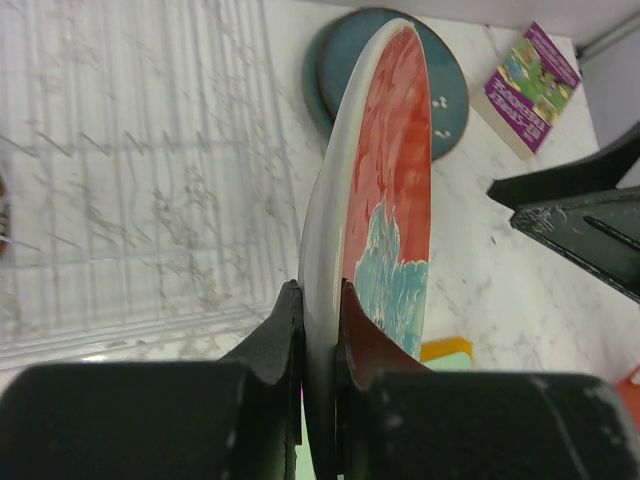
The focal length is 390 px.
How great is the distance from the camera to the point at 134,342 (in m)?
0.372

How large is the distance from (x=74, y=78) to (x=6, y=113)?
0.229 feet

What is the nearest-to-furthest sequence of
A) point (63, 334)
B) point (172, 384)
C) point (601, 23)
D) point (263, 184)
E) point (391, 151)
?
point (172, 384) < point (391, 151) < point (63, 334) < point (263, 184) < point (601, 23)

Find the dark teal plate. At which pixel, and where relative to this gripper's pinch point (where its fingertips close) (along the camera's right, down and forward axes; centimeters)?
(445, 100), offset (16.3, -20.9, 37.7)

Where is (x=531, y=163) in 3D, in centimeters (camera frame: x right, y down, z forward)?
(31.9, -12.0, 60.3)

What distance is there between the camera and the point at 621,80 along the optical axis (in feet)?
2.258

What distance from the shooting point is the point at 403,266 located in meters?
0.249

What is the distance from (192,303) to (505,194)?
307mm

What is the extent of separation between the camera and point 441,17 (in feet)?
1.917

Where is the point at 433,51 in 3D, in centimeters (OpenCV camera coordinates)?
(14.6, -25.6, 52.5)

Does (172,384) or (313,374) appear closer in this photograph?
(172,384)

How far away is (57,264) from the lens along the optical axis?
36.0cm

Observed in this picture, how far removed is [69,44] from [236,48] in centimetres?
17.2

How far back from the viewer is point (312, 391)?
9.7 cm

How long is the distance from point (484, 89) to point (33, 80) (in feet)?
1.786

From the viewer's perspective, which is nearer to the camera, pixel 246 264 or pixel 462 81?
pixel 246 264

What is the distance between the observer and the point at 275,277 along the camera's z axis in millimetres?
431

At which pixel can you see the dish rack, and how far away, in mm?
[131, 150], 400 mm

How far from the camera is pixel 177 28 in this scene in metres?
0.440
